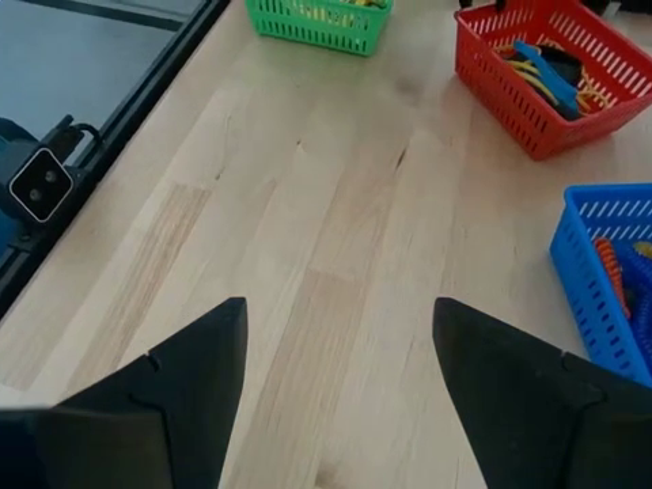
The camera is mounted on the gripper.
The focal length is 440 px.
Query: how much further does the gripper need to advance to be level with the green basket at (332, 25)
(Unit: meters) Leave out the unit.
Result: 0.373
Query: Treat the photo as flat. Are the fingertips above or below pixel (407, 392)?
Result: above
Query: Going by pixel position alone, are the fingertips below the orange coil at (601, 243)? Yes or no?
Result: yes
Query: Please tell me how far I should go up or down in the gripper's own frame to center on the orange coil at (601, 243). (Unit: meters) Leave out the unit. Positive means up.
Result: -0.041
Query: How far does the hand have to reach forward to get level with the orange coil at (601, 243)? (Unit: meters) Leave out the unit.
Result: 0.159
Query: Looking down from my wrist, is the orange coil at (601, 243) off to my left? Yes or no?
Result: no
